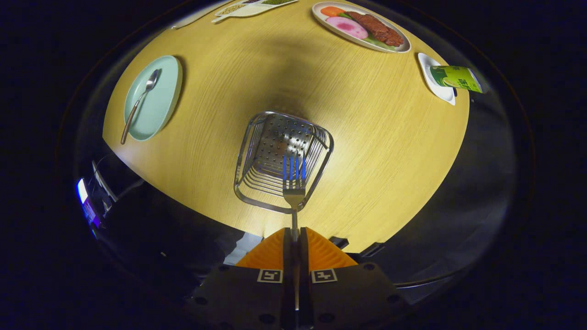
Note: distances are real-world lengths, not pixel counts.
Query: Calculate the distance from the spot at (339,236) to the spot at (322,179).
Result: 185 mm
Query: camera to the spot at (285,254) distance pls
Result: 90 mm
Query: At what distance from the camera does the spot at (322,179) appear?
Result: 247 mm
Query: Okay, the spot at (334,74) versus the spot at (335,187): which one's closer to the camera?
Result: the spot at (334,74)
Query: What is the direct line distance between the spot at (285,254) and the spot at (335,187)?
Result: 183 mm
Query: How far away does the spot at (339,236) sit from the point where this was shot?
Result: 316 mm
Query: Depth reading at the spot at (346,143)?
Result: 220 mm
